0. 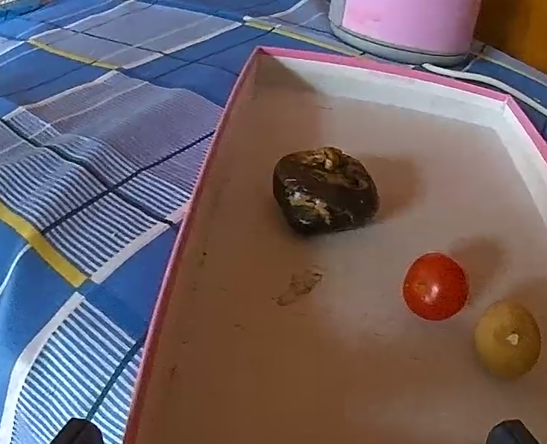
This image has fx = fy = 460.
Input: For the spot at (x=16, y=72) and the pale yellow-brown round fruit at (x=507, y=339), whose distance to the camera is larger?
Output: spot at (x=16, y=72)
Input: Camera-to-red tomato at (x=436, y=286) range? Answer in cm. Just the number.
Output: 15.9
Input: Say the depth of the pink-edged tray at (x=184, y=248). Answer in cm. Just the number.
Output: 15.7
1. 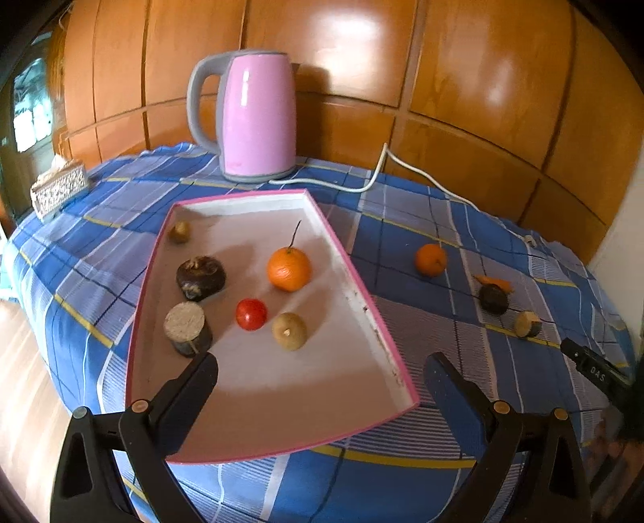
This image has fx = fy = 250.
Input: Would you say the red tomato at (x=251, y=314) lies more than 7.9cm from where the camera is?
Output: yes
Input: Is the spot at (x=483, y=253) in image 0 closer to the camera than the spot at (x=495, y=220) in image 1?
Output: yes
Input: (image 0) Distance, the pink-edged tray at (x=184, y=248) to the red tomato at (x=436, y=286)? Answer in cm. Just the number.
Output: 9.1
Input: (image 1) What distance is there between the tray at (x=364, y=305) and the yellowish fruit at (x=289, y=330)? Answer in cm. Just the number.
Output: 6.6
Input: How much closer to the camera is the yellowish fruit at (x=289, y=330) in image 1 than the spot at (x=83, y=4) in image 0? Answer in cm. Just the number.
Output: 34.5
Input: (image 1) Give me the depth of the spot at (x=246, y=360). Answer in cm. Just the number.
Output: 17.5
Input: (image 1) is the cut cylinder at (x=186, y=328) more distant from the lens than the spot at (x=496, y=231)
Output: no
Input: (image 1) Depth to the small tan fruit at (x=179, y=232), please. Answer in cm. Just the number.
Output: 25.1
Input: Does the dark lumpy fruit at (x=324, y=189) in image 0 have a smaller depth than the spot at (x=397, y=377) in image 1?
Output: no
